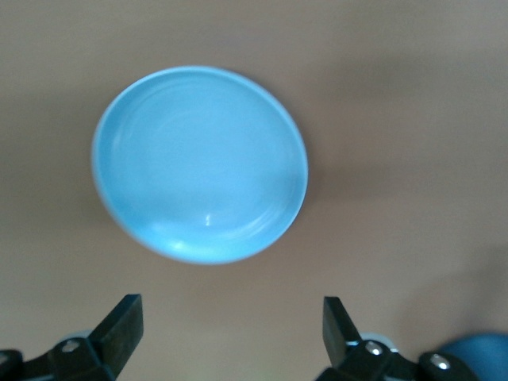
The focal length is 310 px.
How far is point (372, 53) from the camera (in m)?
0.26
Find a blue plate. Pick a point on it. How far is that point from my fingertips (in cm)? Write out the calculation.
Where the fingertips would meet: pixel (235, 303), depth: about 16.4 cm
Blue plate: pixel (200, 158), depth: about 29.9 cm
Ahead = object depth - fingertip depth = 29.9 - 16.4 = 13.5 cm
Right of the fingertips: about -4.3 cm
Down from the fingertips: about -9.2 cm
Straight-line distance = sqrt(ahead^2 + right^2 + down^2) = sqrt(13.5^2 + (-4.3)^2 + (-9.2)^2) = 16.9 cm
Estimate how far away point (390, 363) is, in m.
0.10
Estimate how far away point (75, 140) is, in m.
0.30
